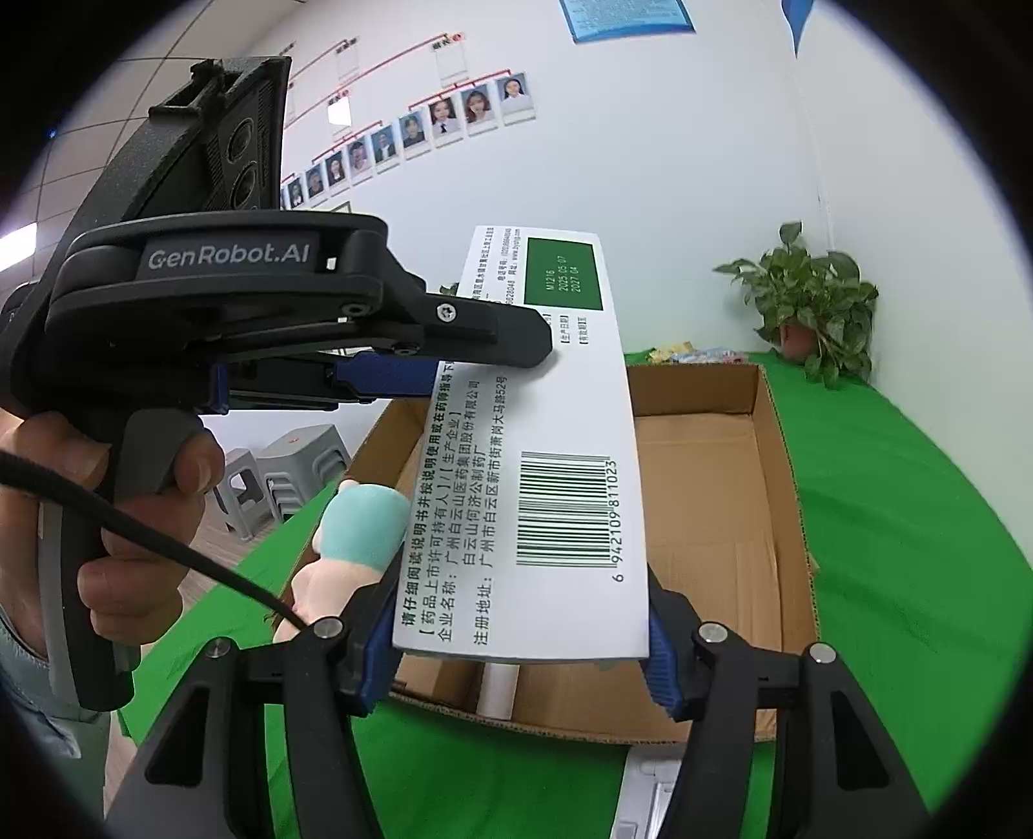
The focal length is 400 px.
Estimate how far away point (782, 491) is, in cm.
28.2
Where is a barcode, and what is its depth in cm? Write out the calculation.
Pixel: (564, 514)
Edges: (519, 508), (609, 511)
Span in the image = √((609 - 519)² + (511 - 508)²) = 90 px
Physical span ≈ 2.4 cm
Depth = focal length × physical span / span in the image = 400 × 2.4 / 90 = 10.7 cm
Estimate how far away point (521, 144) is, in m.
0.949
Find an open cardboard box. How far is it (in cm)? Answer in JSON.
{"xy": [775, 452], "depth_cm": 30.7}
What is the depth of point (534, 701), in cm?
26.4
